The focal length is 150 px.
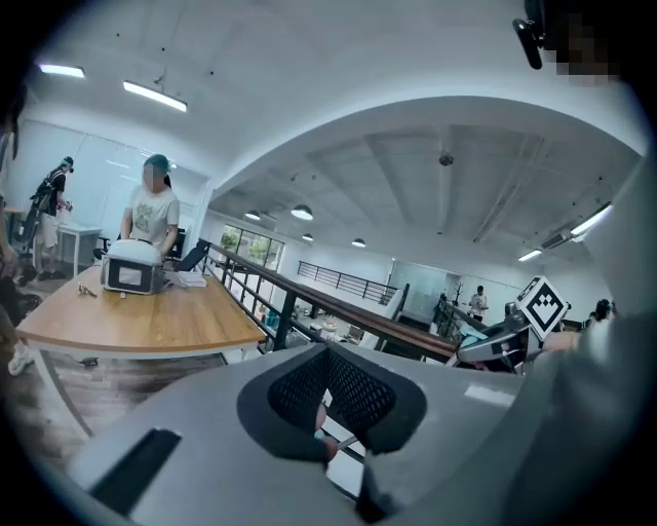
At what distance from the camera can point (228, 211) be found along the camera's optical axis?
5.223 metres

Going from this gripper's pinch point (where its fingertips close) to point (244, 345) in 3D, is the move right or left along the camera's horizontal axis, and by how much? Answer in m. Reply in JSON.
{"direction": "left", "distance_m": 0.375}

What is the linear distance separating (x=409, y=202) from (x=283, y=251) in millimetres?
6074

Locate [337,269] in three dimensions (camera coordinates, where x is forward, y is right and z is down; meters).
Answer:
(7.119, 0.438, 0.232)

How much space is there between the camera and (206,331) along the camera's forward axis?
521mm

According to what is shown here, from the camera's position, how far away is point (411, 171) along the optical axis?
9.424ft

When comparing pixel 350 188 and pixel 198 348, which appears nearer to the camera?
pixel 198 348

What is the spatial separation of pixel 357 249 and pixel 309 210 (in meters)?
3.737

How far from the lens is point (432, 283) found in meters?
5.428

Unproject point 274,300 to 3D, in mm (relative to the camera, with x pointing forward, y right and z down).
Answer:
(7666, -2730, 1847)

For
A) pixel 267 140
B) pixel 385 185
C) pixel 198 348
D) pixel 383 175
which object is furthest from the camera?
pixel 385 185

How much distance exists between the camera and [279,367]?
0.251 ft

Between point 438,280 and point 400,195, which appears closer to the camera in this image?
point 400,195

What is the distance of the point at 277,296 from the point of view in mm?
7664

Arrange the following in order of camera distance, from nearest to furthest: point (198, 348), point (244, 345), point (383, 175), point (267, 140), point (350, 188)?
point (198, 348), point (244, 345), point (267, 140), point (383, 175), point (350, 188)

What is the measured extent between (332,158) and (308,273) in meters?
5.684

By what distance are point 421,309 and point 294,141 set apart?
21.542ft

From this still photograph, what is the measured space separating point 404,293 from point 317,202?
474.8 cm

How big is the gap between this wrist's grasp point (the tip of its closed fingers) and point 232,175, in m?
2.997

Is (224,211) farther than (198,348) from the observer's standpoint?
Yes

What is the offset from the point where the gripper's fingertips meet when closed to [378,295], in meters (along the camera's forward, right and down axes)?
(5.992, 2.051, 1.199)

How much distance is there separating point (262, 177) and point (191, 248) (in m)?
2.981

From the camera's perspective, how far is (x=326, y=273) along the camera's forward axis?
24.293 ft

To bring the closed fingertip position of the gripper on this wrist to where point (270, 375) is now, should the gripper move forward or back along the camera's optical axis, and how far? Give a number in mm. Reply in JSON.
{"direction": "back", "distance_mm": 41}

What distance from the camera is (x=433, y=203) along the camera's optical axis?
369.6cm

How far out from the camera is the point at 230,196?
5.103 m

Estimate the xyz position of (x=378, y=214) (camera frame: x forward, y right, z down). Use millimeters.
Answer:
(5412, 1857, -1857)
